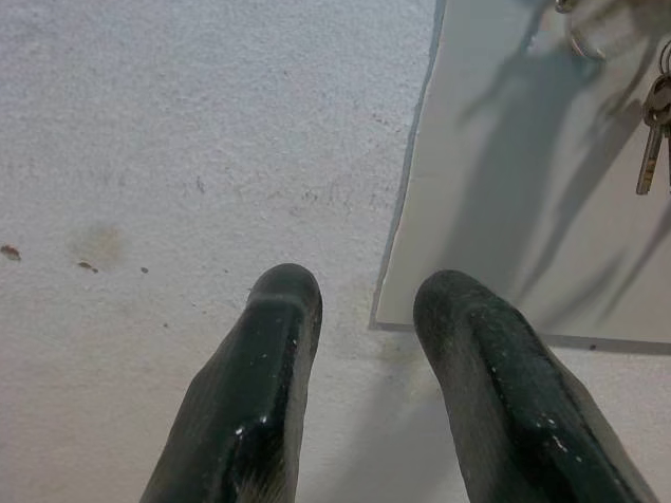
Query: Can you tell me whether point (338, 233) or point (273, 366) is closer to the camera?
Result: point (273, 366)
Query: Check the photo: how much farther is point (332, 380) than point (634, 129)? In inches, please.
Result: around 2 inches
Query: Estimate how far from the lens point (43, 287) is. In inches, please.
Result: around 8 inches
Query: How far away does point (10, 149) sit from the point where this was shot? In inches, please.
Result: around 7 inches
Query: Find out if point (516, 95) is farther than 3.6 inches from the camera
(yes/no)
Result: yes
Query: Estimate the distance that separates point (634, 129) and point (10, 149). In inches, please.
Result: around 11 inches
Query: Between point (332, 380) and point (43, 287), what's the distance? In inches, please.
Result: around 6 inches
